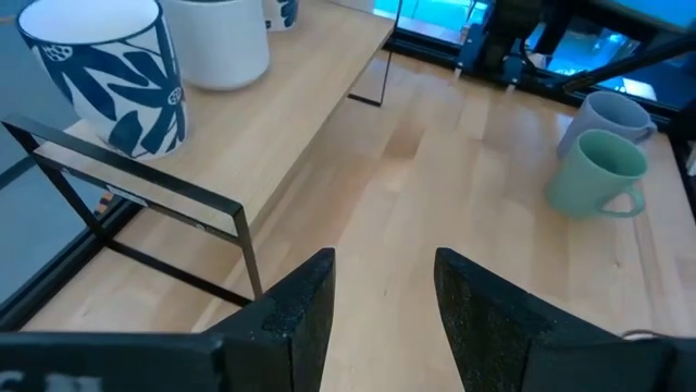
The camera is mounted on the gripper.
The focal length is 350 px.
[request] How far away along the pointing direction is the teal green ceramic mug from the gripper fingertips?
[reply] 324 millimeters.
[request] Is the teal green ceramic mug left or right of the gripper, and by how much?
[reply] 298 millimeters right.
